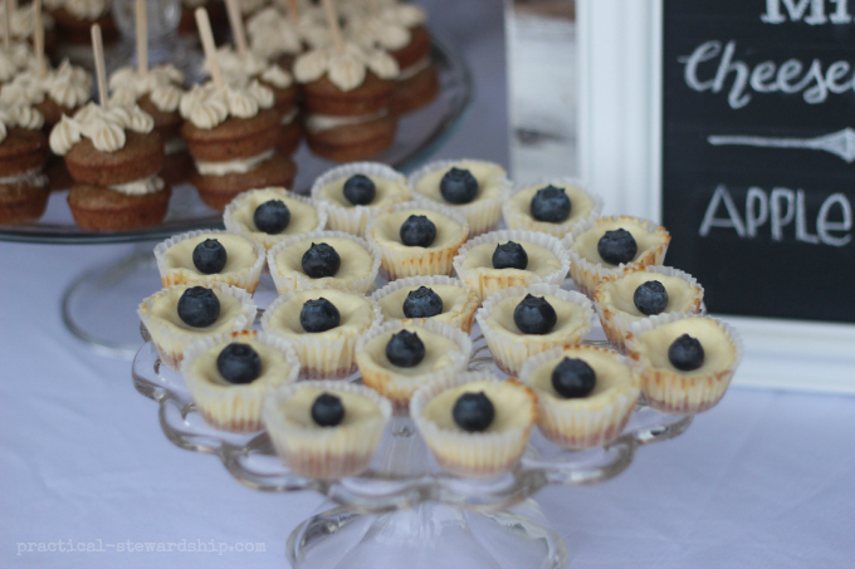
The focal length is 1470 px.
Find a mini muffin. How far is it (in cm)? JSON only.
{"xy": [234, 141], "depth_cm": 73.0}
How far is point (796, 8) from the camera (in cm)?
66.2
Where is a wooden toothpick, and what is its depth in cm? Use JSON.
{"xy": [99, 64], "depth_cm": 68.6}
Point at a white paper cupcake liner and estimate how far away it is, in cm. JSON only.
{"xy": [326, 440], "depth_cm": 51.6}
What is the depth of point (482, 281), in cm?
60.0
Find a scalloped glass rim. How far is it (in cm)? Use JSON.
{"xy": [397, 454], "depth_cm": 55.3}
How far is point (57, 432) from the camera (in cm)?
70.9
